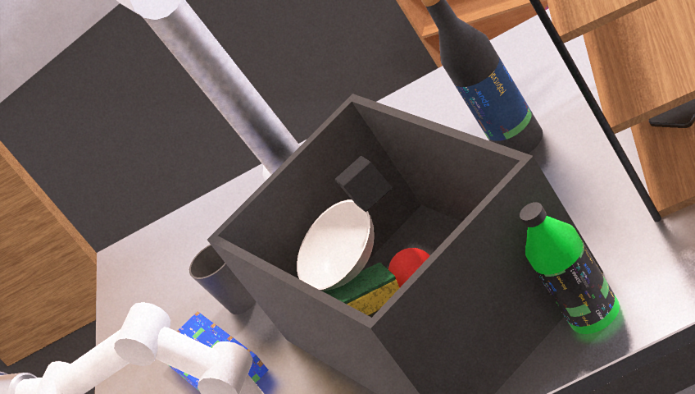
Operator: What's the camera's distance to the bowl at column 336, row 246?
A: 1.46 m B: 2.30 m
Robot: B
Operator: What's the distance between the bowl at column 336, row 246 and the surface at column 668, row 60?
A: 1.00 m B: 0.54 m
Robot: B
Operator: Which object, the bottle at column 568, row 272 or the cup at column 220, row 281, has more distance to the camera?
A: the bottle B: the cup
Robot: B
Operator: How far does the camera sit from the sponge at column 367, row 290?
A: 0.83 m B: 1.35 m C: 2.21 m
Robot: C
Operator: How far is the surface at column 281, row 361 from me, looking through this camera?
A: 2.34 m B: 1.60 m
Robot: A
Operator: Let me know whether the surface at column 668, row 60 is farther from the camera than 4 m.
A: Yes B: No
Robot: B
Operator: How far back is the surface at column 249, row 179 relative to the surface at column 575, row 70, as seen by the camera?
A: 0.74 m B: 0.35 m
Robot: A
